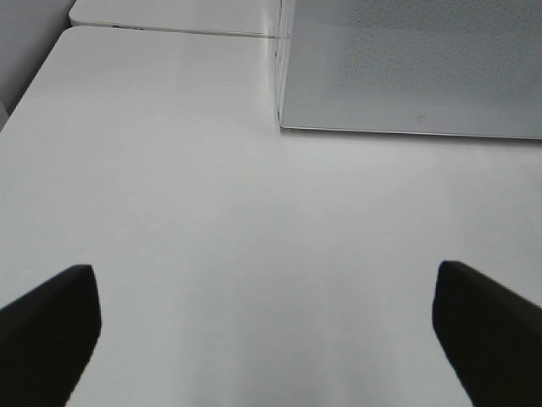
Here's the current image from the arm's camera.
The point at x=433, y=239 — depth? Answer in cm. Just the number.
42.0

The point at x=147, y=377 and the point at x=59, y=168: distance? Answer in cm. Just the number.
26.1

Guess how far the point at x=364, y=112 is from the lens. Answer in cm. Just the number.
48.6

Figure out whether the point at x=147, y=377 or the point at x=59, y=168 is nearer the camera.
point at x=147, y=377

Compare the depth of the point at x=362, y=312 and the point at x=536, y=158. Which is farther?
point at x=536, y=158

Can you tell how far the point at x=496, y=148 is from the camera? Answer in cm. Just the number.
51.0

